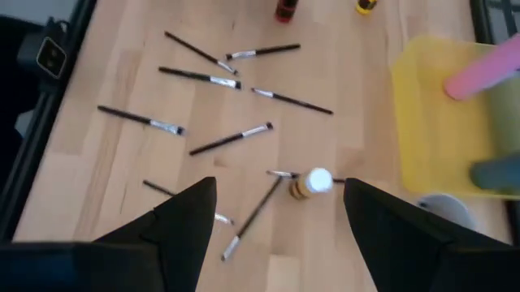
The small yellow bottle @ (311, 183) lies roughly 197 millimetres from the fingertips.
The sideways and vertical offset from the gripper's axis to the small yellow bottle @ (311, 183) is 49 millimetres right and 91 millimetres down.
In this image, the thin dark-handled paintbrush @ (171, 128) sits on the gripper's left.
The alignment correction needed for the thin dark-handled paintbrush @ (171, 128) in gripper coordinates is 142 millimetres left and 60 millimetres down.
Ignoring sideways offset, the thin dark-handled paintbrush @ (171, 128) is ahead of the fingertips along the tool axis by 279 millimetres.
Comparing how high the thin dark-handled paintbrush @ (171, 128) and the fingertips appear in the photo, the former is higher.
